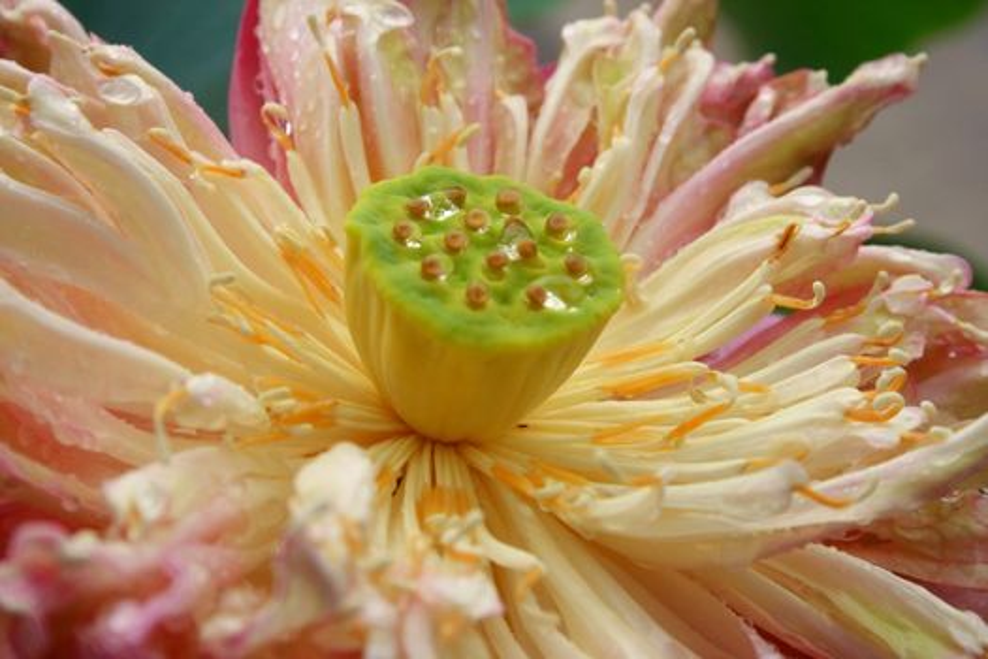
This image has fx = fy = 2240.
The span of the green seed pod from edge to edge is 2.8 cm.
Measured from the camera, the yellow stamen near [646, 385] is 24.4 cm away.
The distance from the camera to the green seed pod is 22.5 cm.
